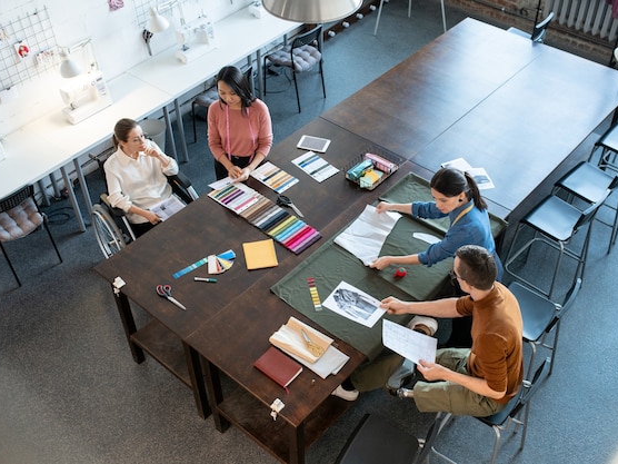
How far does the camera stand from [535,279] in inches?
199

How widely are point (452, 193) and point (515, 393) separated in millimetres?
1077

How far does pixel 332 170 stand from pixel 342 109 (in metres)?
0.78

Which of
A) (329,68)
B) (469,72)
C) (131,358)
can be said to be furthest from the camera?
(329,68)

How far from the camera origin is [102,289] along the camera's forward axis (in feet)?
16.5

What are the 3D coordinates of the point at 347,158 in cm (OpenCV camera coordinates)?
(27, -51, 470)

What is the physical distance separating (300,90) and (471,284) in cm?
418

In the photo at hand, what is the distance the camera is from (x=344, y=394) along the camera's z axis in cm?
388

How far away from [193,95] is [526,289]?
3.78 meters

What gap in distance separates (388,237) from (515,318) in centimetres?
108

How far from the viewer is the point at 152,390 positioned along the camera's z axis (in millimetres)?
4404

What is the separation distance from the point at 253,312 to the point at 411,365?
0.92 meters

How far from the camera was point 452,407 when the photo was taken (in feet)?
11.3

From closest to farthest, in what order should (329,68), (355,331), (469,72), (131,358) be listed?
(355,331) → (131,358) → (469,72) → (329,68)

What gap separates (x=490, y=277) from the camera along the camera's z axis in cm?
314

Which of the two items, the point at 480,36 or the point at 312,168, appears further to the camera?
the point at 480,36

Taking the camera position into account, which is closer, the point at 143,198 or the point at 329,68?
the point at 143,198

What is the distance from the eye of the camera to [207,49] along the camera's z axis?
237 inches

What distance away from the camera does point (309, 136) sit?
4891 millimetres

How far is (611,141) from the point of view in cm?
525

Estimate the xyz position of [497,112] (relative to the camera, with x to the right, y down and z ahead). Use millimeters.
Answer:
(1441, -910, 5145)

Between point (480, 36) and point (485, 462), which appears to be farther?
point (480, 36)

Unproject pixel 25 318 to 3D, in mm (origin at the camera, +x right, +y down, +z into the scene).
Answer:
(-2021, 617, 4843)
